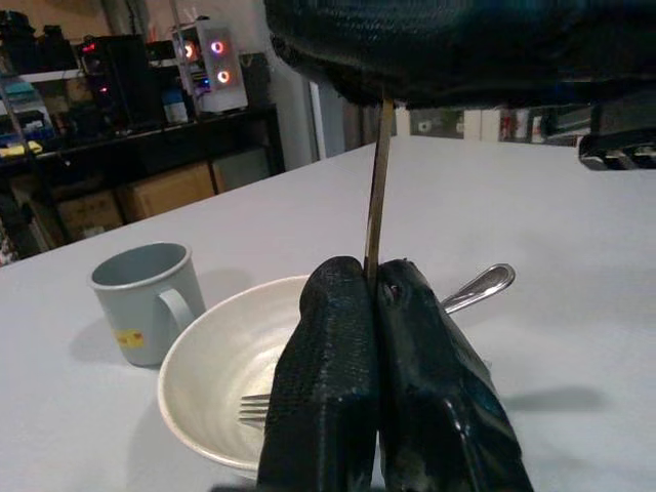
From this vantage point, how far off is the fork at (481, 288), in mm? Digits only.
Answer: 241
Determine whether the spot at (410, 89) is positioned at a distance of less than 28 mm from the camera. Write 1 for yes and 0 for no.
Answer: 0
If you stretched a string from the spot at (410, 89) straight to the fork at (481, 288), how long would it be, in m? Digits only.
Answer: 0.195
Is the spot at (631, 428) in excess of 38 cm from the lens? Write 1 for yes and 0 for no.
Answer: 0
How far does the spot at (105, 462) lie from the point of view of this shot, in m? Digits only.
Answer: 0.259
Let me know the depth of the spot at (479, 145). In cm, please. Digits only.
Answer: 89.1
